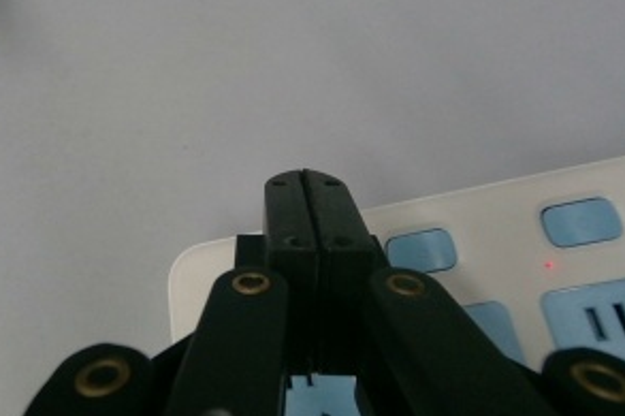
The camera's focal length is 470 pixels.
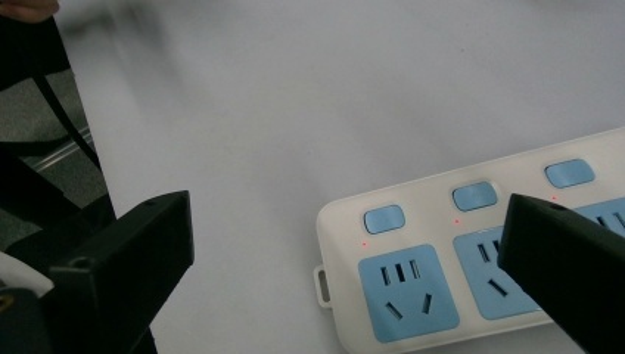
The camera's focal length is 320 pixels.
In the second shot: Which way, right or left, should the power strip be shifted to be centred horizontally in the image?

left

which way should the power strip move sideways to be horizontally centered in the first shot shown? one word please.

left

